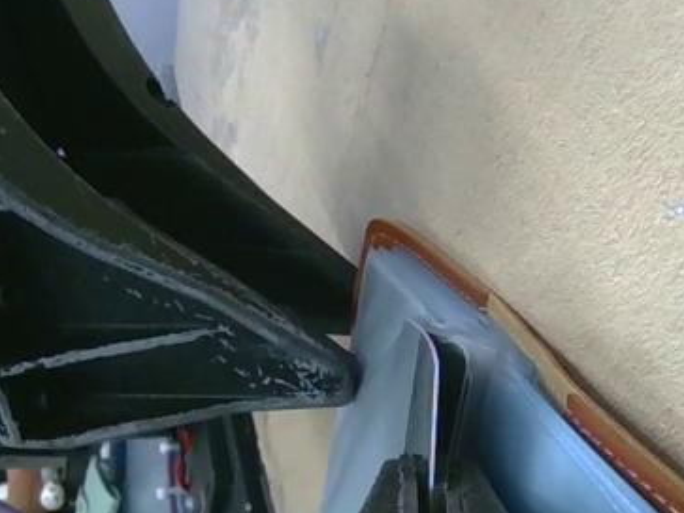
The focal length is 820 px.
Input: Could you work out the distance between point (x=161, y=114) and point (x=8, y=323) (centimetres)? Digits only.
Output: 6.3
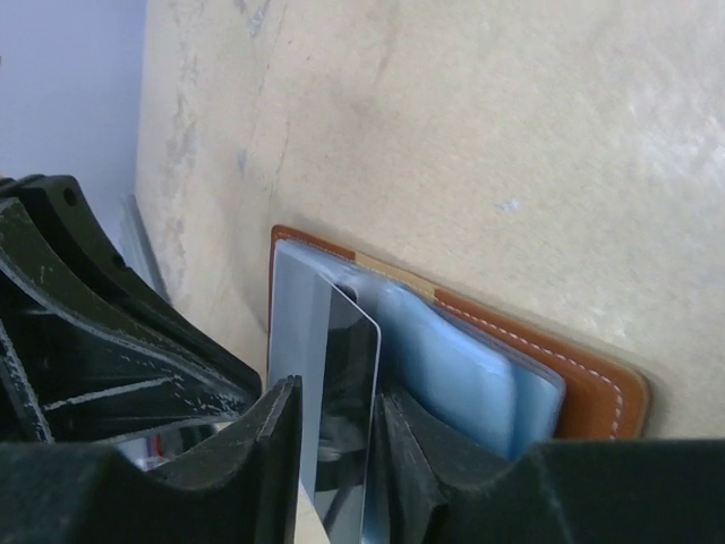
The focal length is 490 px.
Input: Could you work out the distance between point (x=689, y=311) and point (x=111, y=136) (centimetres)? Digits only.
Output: 62.5
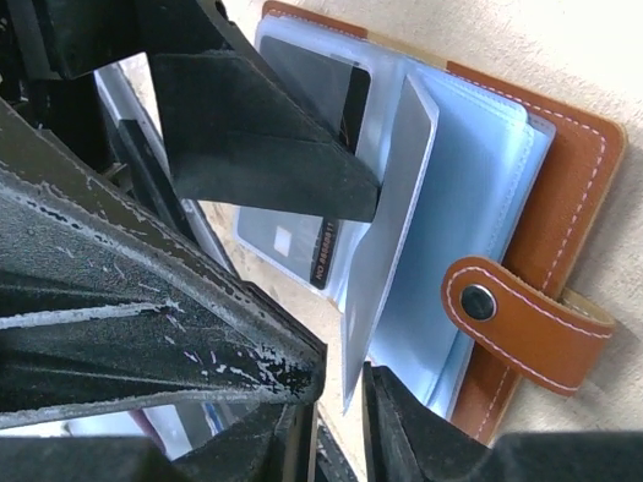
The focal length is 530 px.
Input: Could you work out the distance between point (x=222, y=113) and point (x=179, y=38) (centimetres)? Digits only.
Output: 2.6
